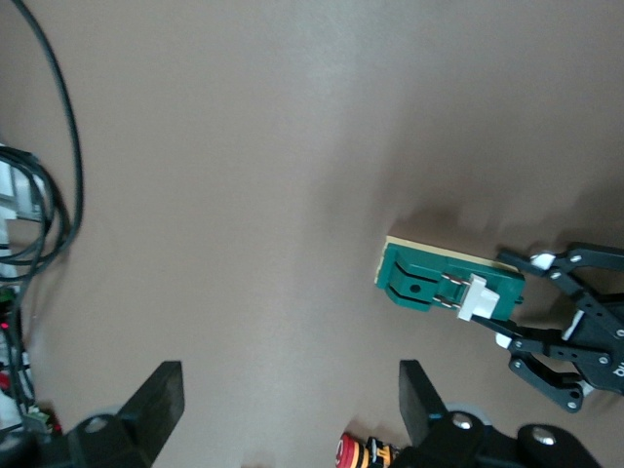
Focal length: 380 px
To slide the switch seen at (429, 284) away from the centre of the photo, which side of it should you push on, left or right?
left

Which vertical line of a 3x3 composition grid lies closer to the switch seen at (429, 284): left or right?
right

A graduated filter darkens the photo progressively toward its top edge. Which of the small red-capped button seen at (366, 452) or the switch seen at (429, 284) gets darkened more?
the switch

